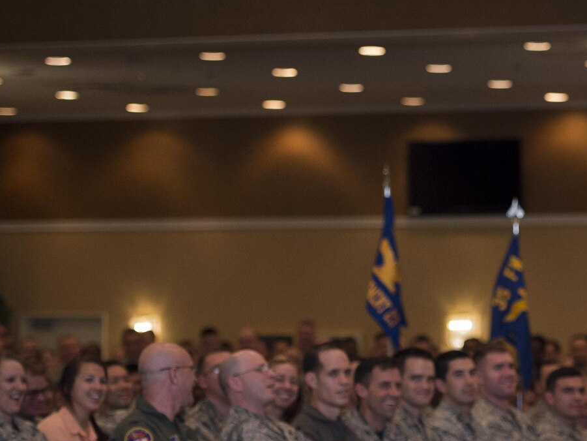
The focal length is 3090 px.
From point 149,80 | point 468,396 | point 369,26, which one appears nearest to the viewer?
point 468,396

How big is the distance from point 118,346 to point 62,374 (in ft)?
61.9

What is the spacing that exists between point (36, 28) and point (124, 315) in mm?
11800

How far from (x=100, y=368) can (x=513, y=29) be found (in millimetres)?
6800

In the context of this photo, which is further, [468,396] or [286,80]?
[286,80]

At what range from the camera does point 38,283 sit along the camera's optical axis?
31.7m

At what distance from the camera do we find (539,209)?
97.8ft

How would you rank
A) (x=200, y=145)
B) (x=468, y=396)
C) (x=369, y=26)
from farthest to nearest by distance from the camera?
1. (x=200, y=145)
2. (x=369, y=26)
3. (x=468, y=396)

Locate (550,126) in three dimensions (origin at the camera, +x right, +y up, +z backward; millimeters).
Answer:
(2481, 909, -29732)

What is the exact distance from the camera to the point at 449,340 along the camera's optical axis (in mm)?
29894

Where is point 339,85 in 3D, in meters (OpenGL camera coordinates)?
(0.41, 1.19, -27.15)

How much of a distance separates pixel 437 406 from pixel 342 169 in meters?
15.4

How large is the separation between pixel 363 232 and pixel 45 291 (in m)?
3.54

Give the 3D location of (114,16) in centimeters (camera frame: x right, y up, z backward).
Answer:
(-112, 128, -1946)

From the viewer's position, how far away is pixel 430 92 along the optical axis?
28.4 metres

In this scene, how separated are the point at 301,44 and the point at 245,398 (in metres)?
8.52

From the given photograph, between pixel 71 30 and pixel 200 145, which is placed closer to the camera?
pixel 71 30

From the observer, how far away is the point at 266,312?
3056 centimetres

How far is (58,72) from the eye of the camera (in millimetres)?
24787

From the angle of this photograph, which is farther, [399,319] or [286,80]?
[286,80]

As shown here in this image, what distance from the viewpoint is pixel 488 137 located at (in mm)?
29753

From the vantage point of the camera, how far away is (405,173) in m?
30.0

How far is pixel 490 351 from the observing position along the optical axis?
1311 cm
